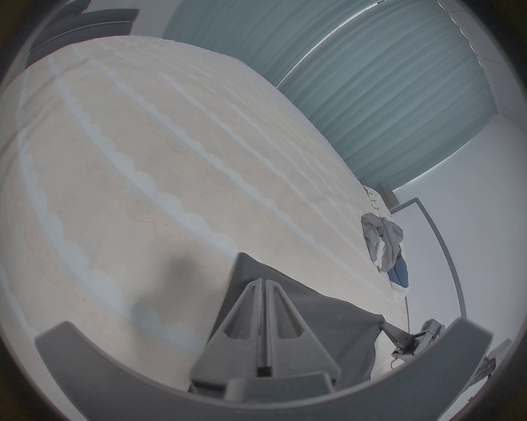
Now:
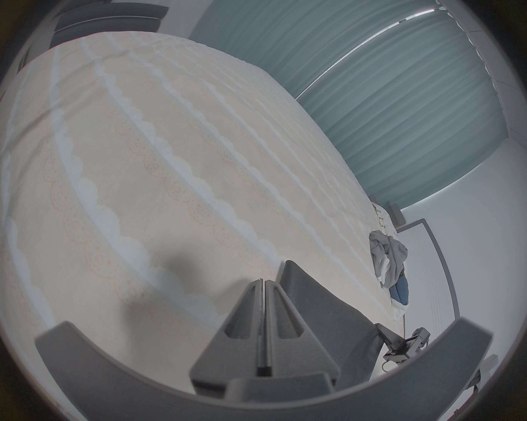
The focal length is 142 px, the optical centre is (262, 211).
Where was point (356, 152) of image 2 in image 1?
[343, 135]
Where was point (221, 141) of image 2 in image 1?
[172, 130]
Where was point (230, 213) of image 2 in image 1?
[176, 206]
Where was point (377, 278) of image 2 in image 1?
[373, 263]
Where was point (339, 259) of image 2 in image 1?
[325, 247]
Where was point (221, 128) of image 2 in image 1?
[174, 117]
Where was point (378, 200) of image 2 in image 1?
[369, 182]
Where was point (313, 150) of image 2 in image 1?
[292, 133]
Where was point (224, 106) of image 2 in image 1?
[182, 95]
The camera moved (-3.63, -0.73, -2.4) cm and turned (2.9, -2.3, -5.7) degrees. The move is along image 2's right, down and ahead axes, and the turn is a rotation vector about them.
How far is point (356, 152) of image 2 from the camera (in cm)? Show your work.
In image 1: (343, 135)
Lens distortion: too large to triangulate
Depth ≈ 119.8 cm
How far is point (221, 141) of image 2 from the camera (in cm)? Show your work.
In image 1: (172, 130)
Lens distortion: too large to triangulate
Depth ≈ 16.4 cm
